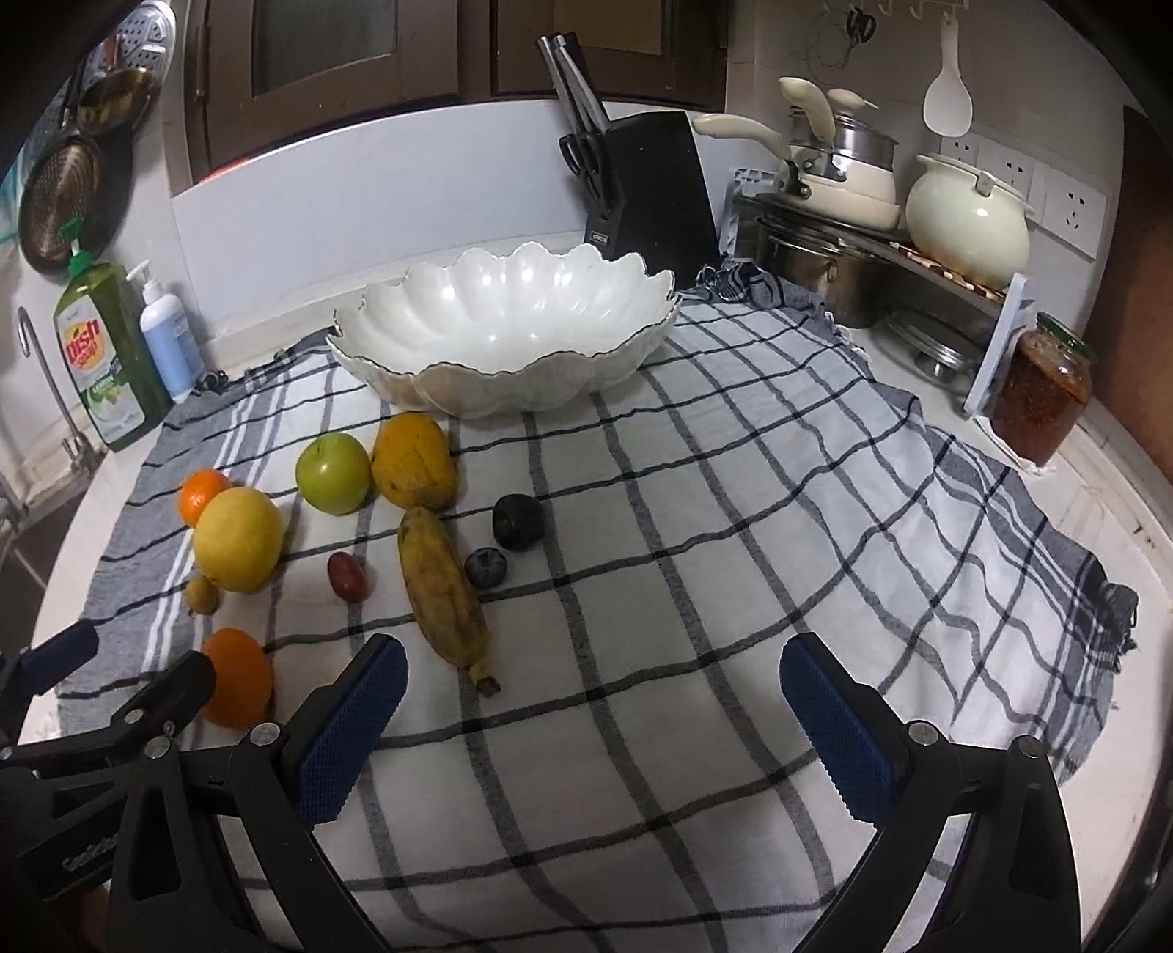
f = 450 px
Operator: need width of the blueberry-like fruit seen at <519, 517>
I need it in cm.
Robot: ~2.7 cm
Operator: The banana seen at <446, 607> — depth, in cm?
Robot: ~18.3 cm
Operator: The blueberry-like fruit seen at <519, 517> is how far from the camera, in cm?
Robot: ~22.3 cm
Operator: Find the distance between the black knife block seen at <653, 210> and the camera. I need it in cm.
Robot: ~41.6 cm
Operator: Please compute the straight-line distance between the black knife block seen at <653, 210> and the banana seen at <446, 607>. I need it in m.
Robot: ~0.451 m
